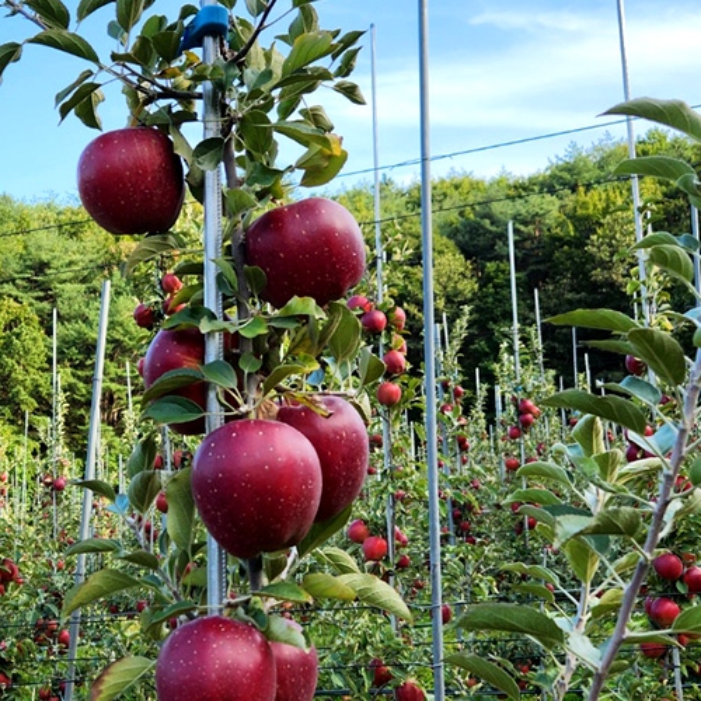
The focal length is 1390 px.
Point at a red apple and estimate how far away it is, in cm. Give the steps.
Location: (257, 485)
Opposite edges: (248, 419), (265, 551)
Size in the image = √((265 - 248)² + (551 - 419)²) = 133 px
True size ≈ 8.7 cm
Distance = focal length · true size / size in the image = 1390 · 8.7 / 133 = 90.9 cm
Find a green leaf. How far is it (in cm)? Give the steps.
Location: (512, 623)
Opposite edges: (463, 613), (562, 633)
Size in the image = √((562 - 463)² + (633 - 613)²) = 101 px
True size ≈ 7.7 cm
Distance = focal length · true size / size in the image = 1390 · 7.7 / 101 = 106.0 cm
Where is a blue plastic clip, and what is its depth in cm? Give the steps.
Location: (205, 25)
Opposite edges: (180, 46), (226, 9)
Size in the image = √((226 - 180)² + (46 - 9)²) = 59 px
True size ≈ 4.4 cm
Distance = focal length · true size / size in the image = 1390 · 4.4 / 59 = 103.7 cm
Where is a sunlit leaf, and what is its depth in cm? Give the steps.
Location: (97, 589)
Opposite edges: (63, 603), (133, 576)
Size in the image = √((133 - 63)² + (603 - 576)²) = 75 px
True size ≈ 5.4 cm
Distance = focal length · true size / size in the image = 1390 · 5.4 / 75 = 100.1 cm
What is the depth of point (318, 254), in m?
0.980
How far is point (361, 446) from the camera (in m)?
0.990
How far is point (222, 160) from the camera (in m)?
1.014
